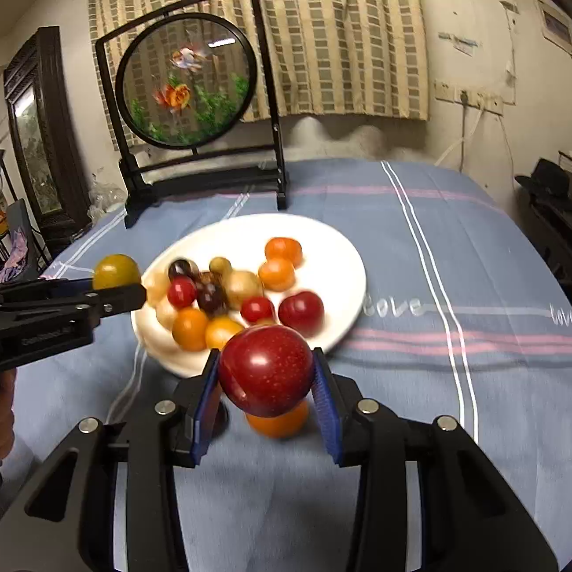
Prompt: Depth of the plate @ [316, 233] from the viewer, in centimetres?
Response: Close to 33.5 cm.

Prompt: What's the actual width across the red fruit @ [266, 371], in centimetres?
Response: Just about 3.6 cm.

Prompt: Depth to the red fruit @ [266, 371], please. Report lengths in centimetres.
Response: Looks like 9.0 cm.

